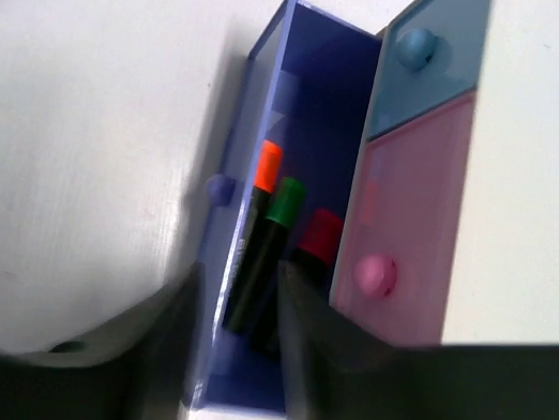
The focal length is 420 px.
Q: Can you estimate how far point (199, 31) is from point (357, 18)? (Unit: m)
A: Best guess: 0.134 m.
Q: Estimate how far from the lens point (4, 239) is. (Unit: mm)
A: That's 228 mm.
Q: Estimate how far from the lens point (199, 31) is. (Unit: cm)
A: Around 29.3 cm.
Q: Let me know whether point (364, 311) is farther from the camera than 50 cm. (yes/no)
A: No.
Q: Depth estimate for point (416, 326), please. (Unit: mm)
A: Point (416, 326) sits about 154 mm away.
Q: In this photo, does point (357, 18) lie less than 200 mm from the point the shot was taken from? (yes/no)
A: No.
